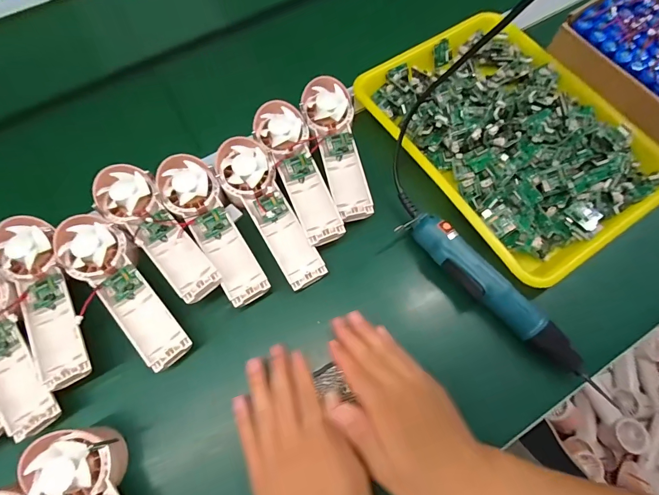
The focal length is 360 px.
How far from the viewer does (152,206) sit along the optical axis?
0.389 meters

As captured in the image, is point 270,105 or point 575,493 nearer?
point 575,493

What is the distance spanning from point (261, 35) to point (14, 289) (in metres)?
0.463

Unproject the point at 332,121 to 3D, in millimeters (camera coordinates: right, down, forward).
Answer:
(4, -151, 429)

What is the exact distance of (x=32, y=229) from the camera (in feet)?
1.187

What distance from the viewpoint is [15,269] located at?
364mm

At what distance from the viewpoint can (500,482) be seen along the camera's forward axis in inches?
10.93

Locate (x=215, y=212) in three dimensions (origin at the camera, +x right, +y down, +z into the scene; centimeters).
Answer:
(-12.4, -3.8, 38.7)

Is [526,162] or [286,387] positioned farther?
[526,162]

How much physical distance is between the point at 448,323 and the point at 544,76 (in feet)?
1.084

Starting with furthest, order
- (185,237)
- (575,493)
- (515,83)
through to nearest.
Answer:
(515,83) → (185,237) → (575,493)

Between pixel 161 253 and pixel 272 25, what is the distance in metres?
0.392

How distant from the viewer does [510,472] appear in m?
0.285

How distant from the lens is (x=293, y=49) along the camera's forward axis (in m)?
0.544

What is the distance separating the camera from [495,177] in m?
0.405

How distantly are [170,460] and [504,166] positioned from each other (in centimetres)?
47.2

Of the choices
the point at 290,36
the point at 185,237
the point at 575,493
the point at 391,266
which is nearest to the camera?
the point at 575,493

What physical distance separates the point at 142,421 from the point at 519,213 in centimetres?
44.9

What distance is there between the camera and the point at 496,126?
0.418m

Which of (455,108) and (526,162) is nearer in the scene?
(526,162)

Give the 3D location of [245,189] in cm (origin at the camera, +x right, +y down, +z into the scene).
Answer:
(-9.4, -6.5, 40.1)

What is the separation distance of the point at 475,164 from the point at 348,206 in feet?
0.519

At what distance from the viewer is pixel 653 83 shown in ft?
1.284
